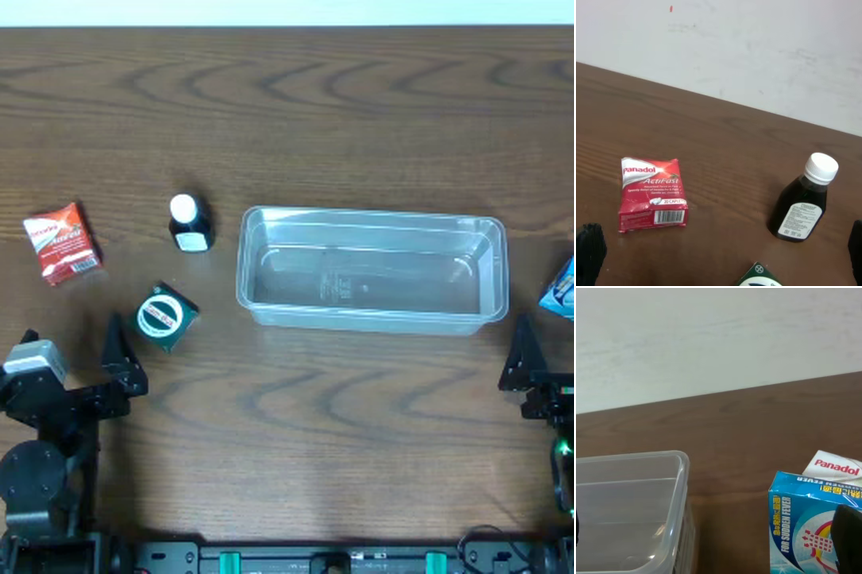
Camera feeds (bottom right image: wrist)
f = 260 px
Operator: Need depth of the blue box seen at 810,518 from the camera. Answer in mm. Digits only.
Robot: 186
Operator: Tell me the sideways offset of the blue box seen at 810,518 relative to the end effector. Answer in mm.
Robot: right: 77
